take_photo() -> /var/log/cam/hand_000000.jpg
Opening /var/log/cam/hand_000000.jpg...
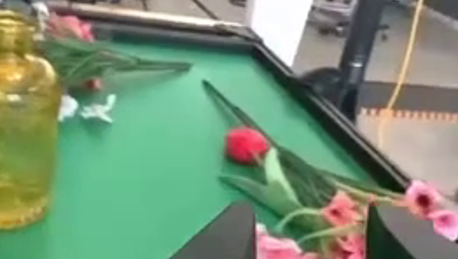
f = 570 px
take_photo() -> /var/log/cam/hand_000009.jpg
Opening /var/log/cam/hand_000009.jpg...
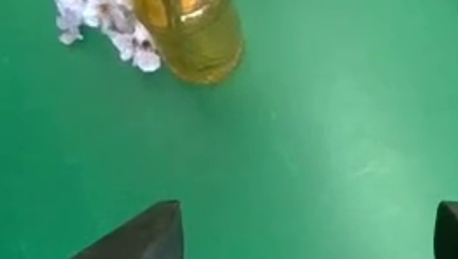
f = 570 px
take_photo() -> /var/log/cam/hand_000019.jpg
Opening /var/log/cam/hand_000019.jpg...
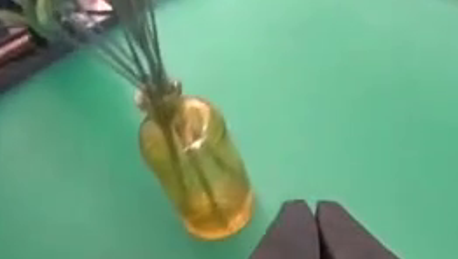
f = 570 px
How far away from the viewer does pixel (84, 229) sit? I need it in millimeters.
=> 515
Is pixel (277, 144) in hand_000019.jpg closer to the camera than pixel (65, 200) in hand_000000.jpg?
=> no
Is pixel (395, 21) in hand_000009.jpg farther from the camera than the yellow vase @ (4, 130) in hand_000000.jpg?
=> yes
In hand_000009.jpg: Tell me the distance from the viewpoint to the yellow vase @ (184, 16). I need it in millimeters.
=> 349
